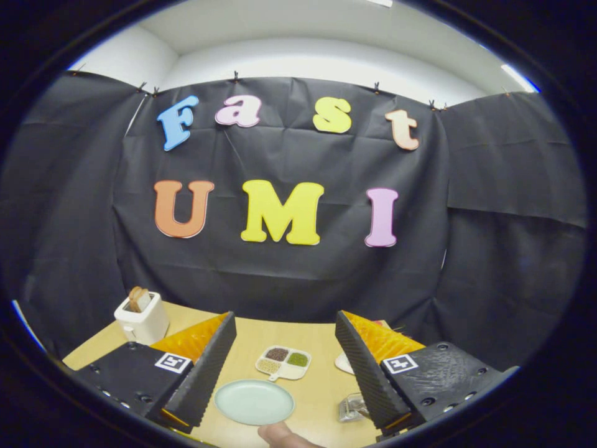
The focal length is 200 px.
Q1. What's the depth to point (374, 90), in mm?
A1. 844

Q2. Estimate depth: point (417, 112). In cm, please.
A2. 83.9

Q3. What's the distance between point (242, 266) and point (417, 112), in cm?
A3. 136.2

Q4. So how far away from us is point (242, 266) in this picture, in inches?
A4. 32.8

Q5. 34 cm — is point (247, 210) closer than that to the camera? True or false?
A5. False.

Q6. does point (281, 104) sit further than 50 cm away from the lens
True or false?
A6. True.

